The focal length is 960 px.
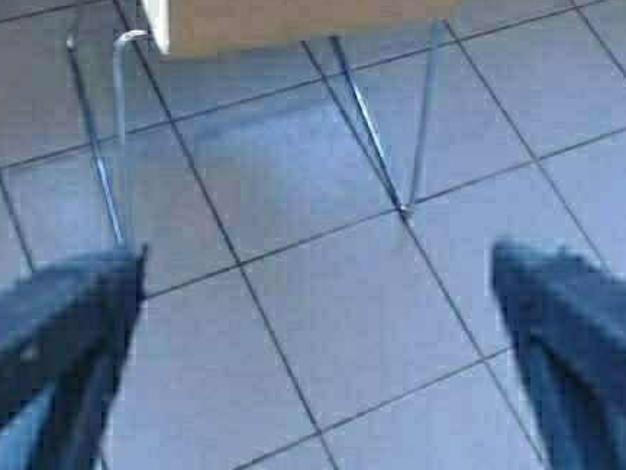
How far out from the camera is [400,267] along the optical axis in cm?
151.2

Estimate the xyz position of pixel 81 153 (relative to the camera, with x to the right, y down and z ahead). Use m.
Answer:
(-0.359, -0.128, 1.499)

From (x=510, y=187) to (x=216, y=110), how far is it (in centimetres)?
50.9

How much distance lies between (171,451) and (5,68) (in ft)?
2.196

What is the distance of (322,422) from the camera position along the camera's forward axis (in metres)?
1.376

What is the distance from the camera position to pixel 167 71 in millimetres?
1582

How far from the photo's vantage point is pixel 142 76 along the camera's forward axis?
1.566 metres

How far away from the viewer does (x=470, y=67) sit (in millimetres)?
1707

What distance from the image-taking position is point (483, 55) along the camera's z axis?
171.7 centimetres

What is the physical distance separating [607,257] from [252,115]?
0.634 metres

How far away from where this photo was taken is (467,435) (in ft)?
4.576

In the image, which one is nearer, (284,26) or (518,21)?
(284,26)

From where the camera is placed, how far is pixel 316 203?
1534 mm

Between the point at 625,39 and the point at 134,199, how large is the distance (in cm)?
98.0

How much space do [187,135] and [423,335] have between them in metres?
0.494

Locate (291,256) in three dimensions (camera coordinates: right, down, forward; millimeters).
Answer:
(-32, 32, 1485)

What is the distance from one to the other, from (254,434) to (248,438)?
10mm

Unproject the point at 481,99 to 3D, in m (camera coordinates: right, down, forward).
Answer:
(0.297, -0.239, 1.681)

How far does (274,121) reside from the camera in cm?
158.8

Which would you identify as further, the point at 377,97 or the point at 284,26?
the point at 377,97
